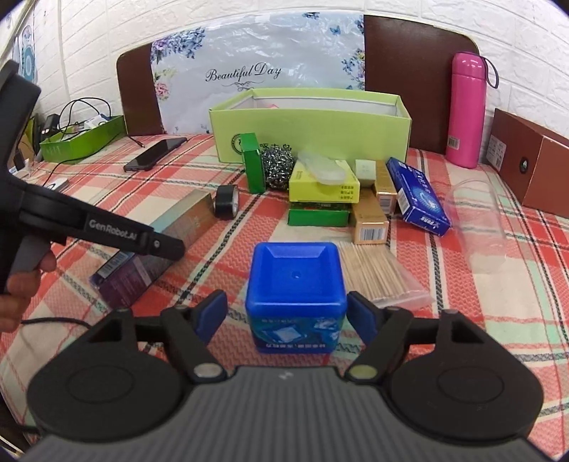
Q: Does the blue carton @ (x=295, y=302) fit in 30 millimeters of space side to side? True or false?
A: false
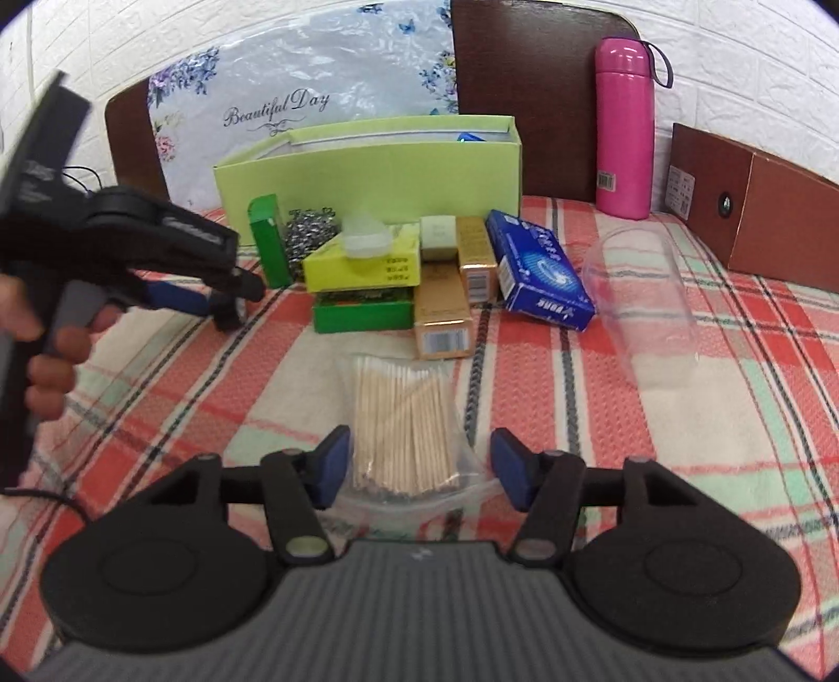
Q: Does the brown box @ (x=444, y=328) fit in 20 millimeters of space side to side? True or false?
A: false
